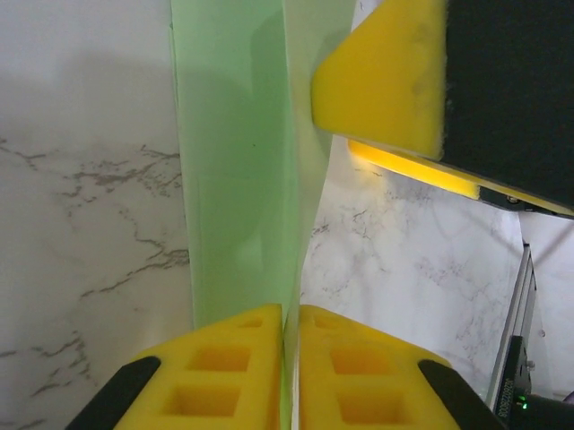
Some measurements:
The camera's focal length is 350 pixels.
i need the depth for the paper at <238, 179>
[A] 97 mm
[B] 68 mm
A
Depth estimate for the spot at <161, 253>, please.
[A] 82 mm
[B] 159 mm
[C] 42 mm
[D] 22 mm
A
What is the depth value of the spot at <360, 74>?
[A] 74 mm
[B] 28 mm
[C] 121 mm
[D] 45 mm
A
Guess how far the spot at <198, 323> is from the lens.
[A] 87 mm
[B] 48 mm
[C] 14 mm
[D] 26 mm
A
